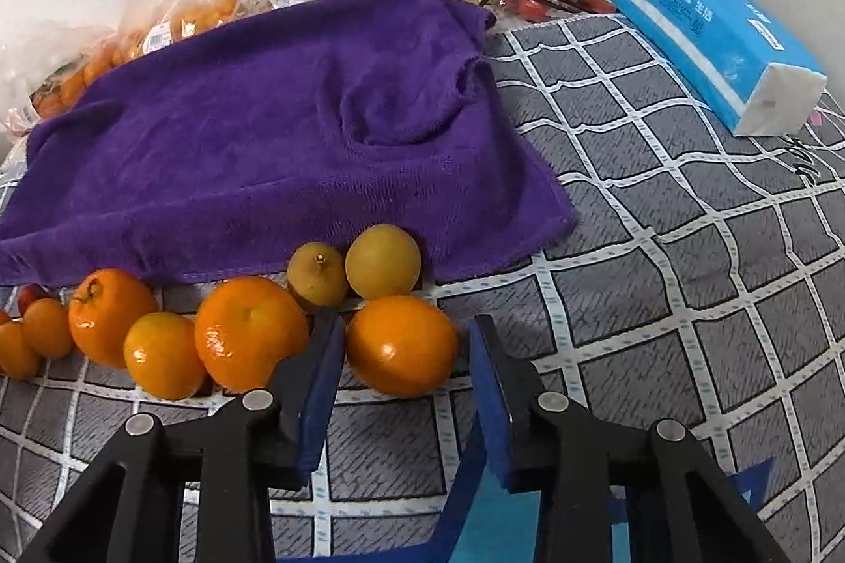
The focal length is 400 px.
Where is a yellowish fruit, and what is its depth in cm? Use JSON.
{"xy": [384, 260], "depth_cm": 13.3}
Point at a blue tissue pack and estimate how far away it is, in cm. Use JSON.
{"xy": [724, 34], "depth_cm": 14.7}
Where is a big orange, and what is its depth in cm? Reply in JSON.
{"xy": [249, 322], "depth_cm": 11.8}
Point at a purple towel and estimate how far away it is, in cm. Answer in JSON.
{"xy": [268, 133], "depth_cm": 21.8}
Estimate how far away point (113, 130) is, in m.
0.27
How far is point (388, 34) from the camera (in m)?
0.26
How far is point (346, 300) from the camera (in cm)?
14.5
